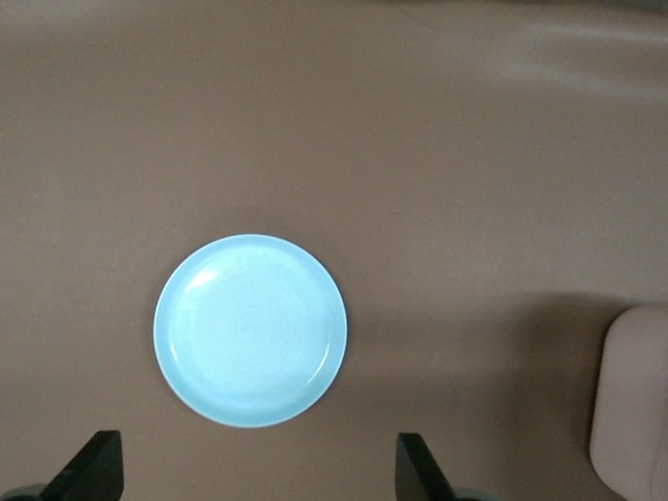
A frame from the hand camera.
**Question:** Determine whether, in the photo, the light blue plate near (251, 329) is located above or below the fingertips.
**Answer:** above

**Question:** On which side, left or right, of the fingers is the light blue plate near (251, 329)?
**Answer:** left

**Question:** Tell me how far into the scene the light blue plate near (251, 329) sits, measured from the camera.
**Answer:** about 46.1 centimeters

